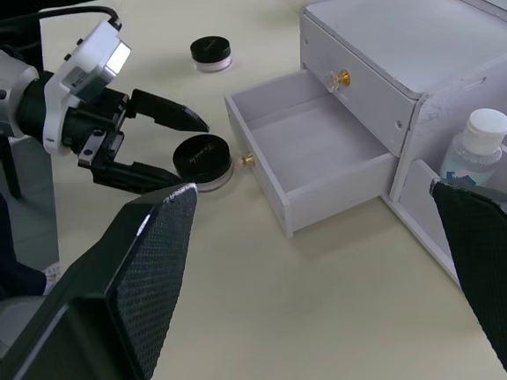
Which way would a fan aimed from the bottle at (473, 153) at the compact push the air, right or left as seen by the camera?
left
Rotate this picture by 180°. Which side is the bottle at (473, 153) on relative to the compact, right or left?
left
